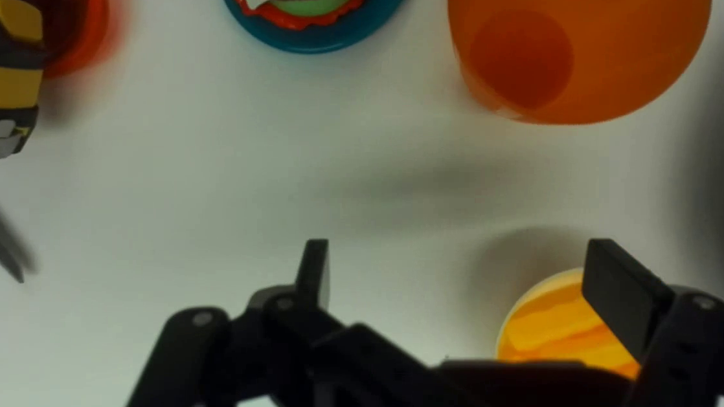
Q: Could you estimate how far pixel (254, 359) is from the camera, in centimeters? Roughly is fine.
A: 11 centimetres.
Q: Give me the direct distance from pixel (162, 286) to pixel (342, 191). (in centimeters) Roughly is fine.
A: 11 centimetres.
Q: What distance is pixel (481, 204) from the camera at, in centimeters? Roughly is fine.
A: 23 centimetres.
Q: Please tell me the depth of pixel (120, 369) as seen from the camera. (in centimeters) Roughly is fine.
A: 25 centimetres.
